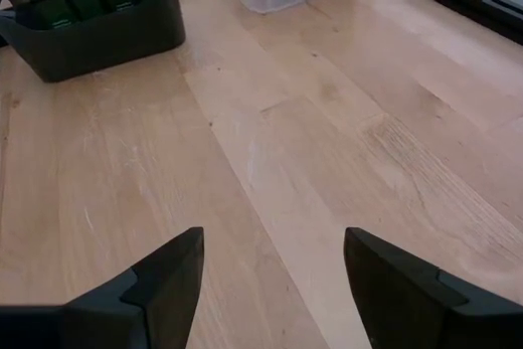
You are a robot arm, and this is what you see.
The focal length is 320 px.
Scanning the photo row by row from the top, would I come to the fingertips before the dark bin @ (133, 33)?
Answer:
No.
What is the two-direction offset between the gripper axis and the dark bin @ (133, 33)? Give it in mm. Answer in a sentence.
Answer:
The sideways and vertical offset from the gripper's axis to the dark bin @ (133, 33) is 131 millimetres to the left and 85 millimetres up.
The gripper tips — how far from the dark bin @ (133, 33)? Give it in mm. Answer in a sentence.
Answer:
Measured from the fingertips, the dark bin @ (133, 33) is 331 millimetres away.
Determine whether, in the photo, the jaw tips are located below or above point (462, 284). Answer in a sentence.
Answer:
The jaw tips appear above point (462, 284) in the photo.
